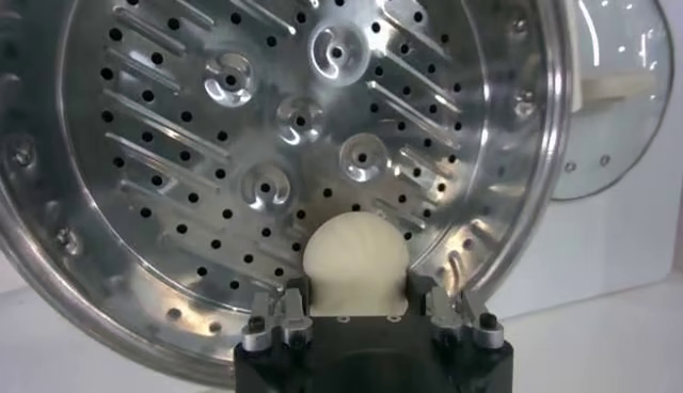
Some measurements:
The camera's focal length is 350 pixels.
range to the steamer seen at (215, 161) (m) = 0.24
distance camera to the point at (666, 67) (m) = 0.47
camera-to-point at (211, 127) distance (m) = 0.23
